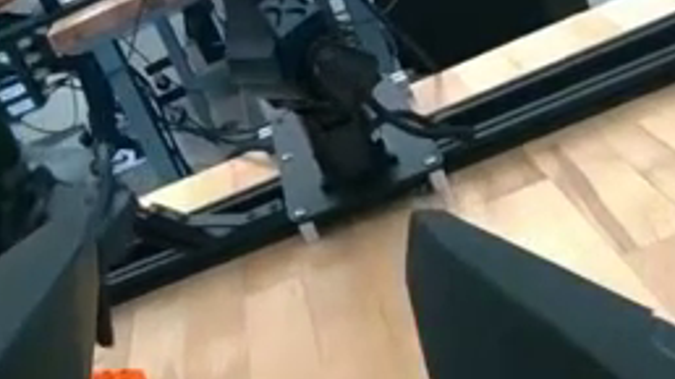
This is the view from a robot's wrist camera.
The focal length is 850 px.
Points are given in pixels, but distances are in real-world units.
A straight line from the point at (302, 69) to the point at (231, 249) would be 16.2 cm long.
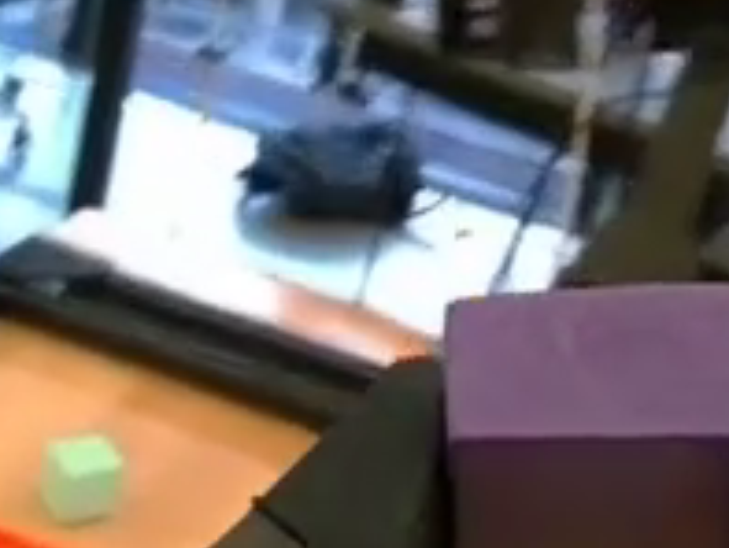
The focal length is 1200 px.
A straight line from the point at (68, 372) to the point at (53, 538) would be 15.6 cm long.
